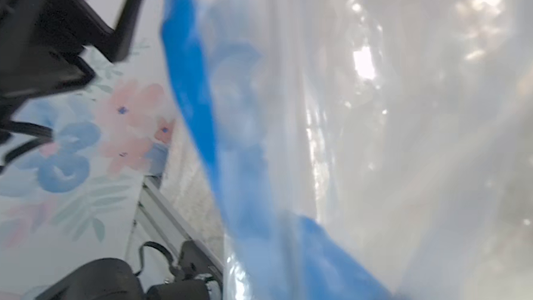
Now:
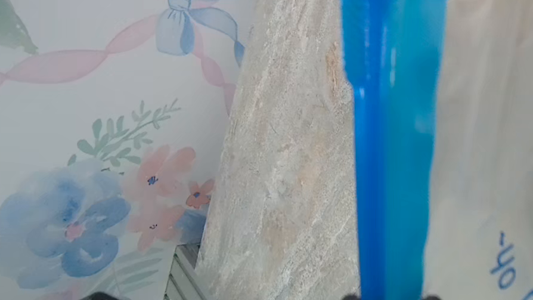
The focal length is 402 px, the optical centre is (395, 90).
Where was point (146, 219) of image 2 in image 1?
[117, 147]
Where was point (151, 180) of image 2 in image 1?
[121, 110]
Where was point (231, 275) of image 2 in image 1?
[189, 182]
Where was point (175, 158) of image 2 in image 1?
[144, 91]
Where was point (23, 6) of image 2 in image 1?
out of view
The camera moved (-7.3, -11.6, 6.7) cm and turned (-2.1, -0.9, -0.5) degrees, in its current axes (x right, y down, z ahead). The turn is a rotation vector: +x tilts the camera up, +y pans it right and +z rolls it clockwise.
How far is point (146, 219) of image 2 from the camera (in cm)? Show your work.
In image 1: (117, 147)
Lens distortion: small, but non-square pixels can throw off triangulation
Depth ≈ 56.7 cm
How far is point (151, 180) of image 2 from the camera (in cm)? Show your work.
In image 1: (121, 110)
Lens distortion: small, but non-square pixels can throw off triangulation
Depth ≈ 55.8 cm
